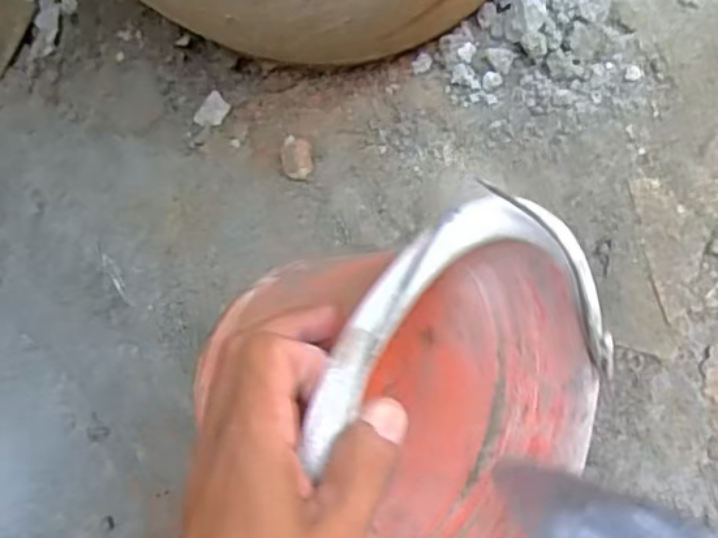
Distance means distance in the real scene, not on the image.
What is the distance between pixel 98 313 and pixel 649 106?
527mm

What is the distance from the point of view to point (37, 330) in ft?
2.51

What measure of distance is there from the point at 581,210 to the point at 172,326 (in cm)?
35.8

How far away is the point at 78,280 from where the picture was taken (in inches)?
28.13

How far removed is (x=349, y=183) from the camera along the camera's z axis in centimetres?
65.6

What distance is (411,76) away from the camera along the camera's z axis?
0.68 m

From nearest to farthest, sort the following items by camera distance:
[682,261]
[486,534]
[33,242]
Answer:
1. [486,534]
2. [682,261]
3. [33,242]

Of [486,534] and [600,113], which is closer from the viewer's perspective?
[486,534]

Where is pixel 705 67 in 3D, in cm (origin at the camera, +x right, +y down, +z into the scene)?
(28.8, -16.6, 64.3)

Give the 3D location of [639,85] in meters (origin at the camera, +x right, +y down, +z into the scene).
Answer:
(0.233, -0.151, 0.641)

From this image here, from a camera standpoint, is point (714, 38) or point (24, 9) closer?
point (714, 38)

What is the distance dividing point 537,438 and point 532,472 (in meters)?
0.07

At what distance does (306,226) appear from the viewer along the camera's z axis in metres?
0.65

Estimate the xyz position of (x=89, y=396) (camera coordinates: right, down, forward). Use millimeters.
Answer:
(-270, 128, 717)

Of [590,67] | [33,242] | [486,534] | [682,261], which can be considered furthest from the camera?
[33,242]

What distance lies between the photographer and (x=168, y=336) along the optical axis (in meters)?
0.64

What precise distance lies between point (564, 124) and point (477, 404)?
269 mm

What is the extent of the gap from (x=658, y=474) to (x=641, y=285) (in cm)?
14.6

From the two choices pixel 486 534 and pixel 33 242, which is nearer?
pixel 486 534

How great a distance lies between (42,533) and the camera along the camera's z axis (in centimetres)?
69.8

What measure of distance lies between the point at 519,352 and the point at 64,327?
0.48m

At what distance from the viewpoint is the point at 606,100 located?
642 mm

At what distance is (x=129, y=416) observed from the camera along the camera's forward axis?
670 mm
